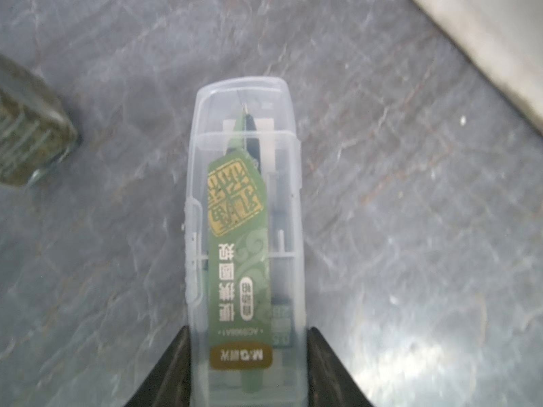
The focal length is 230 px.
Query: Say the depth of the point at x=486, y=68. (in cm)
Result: 11.3 cm
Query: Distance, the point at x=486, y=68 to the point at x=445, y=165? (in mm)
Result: 46 mm
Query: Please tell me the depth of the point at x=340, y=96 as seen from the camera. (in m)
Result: 0.113 m
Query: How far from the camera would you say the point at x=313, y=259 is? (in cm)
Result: 10.3 cm
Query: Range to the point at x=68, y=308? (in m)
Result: 0.097 m
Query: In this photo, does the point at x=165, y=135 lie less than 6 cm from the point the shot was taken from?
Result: Nope
